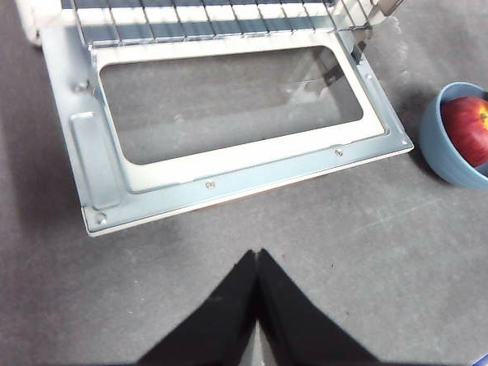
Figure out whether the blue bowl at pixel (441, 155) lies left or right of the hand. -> Right
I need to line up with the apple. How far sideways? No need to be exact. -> Right by 215 millimeters
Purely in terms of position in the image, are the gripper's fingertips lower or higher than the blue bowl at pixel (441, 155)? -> Lower
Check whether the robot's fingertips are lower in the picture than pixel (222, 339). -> No
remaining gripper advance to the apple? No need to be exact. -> 256 millimeters
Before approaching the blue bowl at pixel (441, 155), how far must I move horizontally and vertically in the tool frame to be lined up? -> Right by 181 millimeters, then down by 45 millimeters
